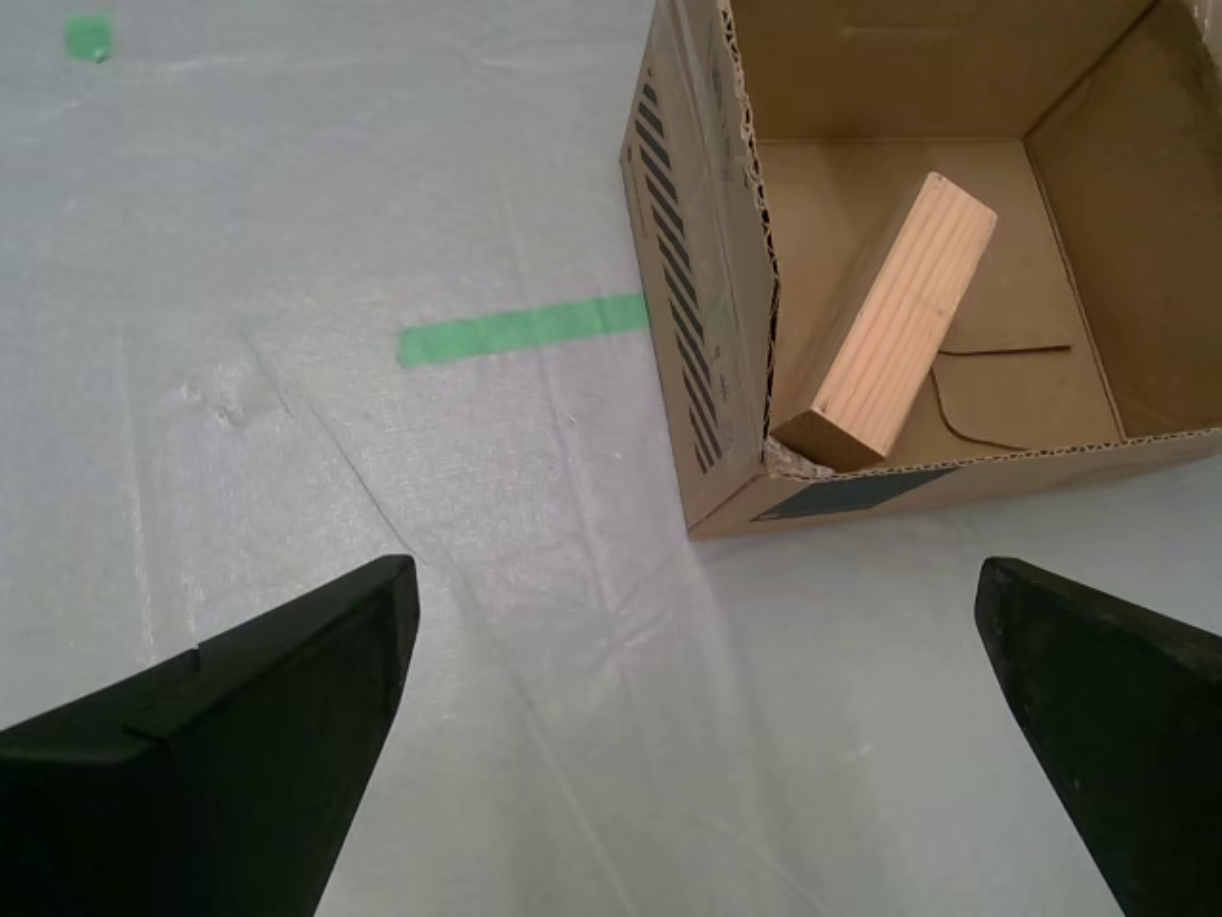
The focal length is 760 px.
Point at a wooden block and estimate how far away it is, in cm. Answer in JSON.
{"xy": [905, 291], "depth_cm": 29.6}
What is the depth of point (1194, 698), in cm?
7.0
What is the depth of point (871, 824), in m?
0.299
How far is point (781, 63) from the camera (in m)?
0.329
